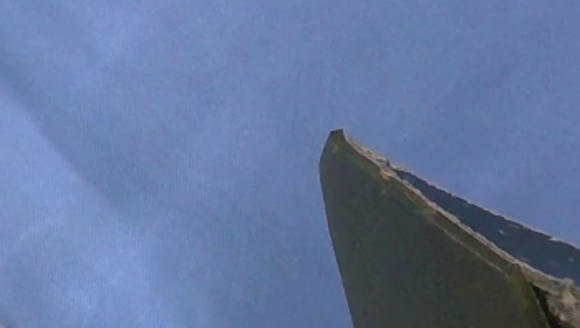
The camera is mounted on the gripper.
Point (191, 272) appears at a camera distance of 0.258 meters.
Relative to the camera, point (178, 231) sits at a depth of 0.260 meters.
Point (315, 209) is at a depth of 0.264 meters.
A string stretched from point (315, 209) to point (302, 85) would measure 0.045 meters.
